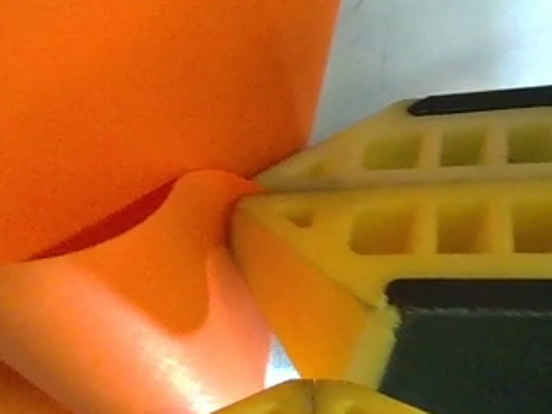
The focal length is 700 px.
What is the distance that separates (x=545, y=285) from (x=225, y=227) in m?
0.05

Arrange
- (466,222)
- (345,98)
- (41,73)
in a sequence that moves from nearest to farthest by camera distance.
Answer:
(41,73) < (466,222) < (345,98)

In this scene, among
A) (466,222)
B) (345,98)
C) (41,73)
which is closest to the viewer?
(41,73)

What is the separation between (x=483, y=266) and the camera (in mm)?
96

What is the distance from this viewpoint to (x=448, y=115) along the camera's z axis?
125 millimetres

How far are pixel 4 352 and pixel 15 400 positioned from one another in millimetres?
12

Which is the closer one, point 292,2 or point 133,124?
point 133,124

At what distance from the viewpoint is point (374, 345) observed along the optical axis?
97 mm

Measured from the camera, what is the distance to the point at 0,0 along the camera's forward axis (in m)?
0.08

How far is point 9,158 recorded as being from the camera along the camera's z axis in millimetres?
85

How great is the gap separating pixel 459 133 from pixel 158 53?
0.05 meters

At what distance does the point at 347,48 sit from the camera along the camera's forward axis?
0.14 m

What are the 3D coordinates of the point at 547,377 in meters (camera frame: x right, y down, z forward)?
(0.037, 0.023, 0.096)

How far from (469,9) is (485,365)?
0.13m

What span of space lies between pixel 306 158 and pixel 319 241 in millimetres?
24

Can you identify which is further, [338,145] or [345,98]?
[345,98]

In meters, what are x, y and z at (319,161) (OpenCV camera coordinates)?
(0.008, -0.008, 0.124)

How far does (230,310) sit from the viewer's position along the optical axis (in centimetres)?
12.7

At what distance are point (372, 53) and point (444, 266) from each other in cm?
7.1

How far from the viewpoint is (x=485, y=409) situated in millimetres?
104

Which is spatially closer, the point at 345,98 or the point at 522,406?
the point at 522,406

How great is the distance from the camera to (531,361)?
0.09 m

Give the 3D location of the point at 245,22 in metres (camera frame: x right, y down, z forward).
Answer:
(-0.005, -0.030, 0.113)
